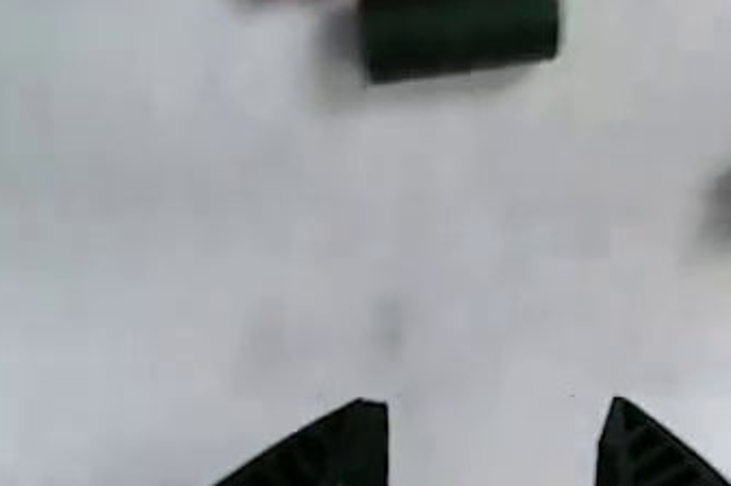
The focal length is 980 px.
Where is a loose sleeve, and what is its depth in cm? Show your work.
Position in the image: (458, 16)
Opposite edges: (356, 33), (558, 8)
Apparent size = sqrt((558 - 356)^2 + (33 - 8)^2) = 204 px
Physical size ≈ 3.6 cm
Distance from the camera = focal length * physical size / apparent size = 980 * 3.6 / 204 = 17.3 cm
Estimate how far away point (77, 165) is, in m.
0.188
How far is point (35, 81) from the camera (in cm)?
18.5
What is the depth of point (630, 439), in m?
0.124
